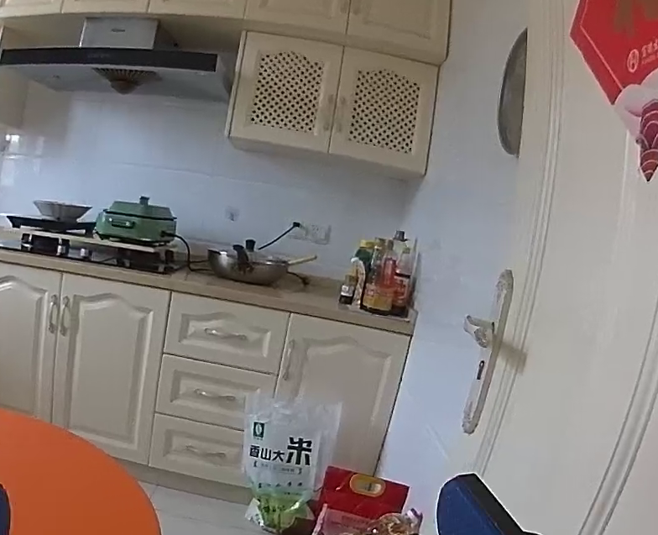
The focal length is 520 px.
What's the depth of the spot at pixel [73, 221] in this frame, in m? Number only.
2.01

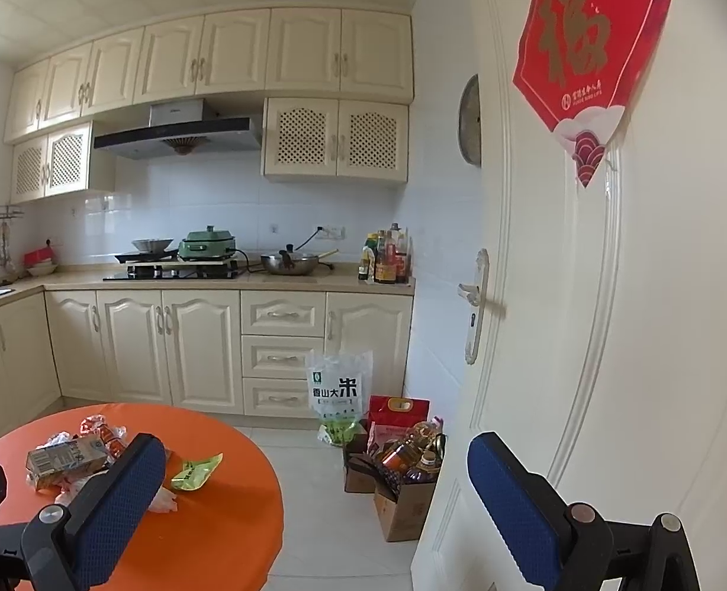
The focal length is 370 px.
What's the depth of the spot at pixel [582, 516] in this frame, in m? Number only.
0.07

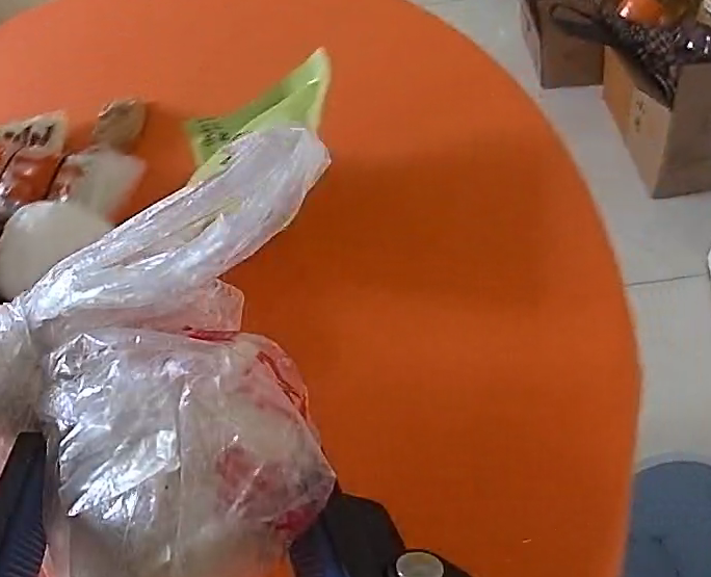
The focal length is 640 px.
What's the depth of the spot at pixel [361, 171] in this frame, in m? Number only.
0.25

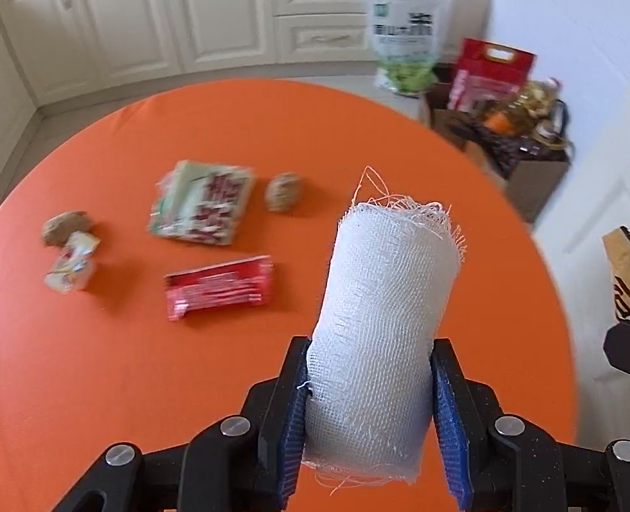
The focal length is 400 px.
What's the depth of the spot at pixel [229, 261] in this frame, in m? Number only.
0.32

